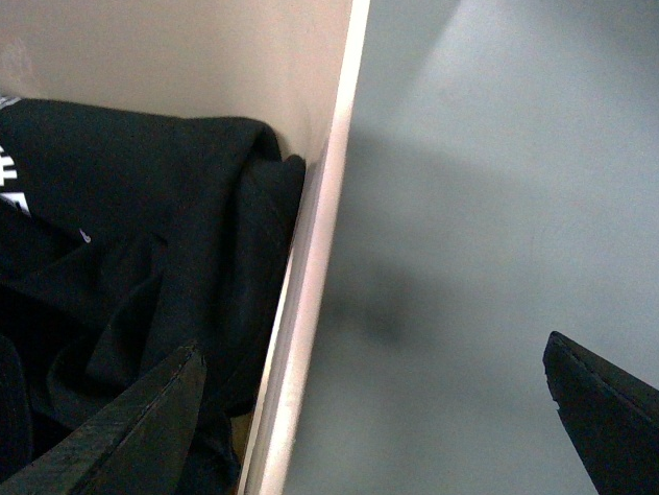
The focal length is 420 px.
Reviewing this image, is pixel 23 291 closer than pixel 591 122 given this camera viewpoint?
Yes

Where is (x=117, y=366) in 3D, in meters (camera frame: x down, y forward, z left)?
(0.050, 0.174, 0.090)

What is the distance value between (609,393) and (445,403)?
0.213 meters

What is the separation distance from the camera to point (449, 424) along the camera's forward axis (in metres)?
0.273

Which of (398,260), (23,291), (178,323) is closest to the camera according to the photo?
(178,323)

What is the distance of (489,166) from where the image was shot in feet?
1.055

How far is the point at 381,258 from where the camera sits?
0.962 feet

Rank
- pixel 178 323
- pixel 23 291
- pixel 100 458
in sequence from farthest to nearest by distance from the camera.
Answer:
1. pixel 23 291
2. pixel 178 323
3. pixel 100 458

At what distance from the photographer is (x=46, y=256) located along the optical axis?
0.236m

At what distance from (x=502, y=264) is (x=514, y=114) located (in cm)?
12.7

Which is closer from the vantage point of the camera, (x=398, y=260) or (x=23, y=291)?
(x=23, y=291)

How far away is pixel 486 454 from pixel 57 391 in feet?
0.824

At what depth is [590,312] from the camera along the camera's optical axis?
0.307 metres

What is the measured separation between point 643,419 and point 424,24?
1.146 feet

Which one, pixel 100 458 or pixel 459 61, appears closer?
pixel 100 458

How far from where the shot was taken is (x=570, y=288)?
30.8 centimetres

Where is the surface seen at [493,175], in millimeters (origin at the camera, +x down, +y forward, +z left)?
(-55, 320, -127)

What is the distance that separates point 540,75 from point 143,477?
395 mm

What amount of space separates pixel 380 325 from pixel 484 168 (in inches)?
5.79

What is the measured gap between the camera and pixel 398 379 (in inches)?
10.85

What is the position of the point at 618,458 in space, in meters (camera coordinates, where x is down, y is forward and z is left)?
(0.040, 0.078, -0.055)

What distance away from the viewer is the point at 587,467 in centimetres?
8.4

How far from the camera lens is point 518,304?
11.74 inches
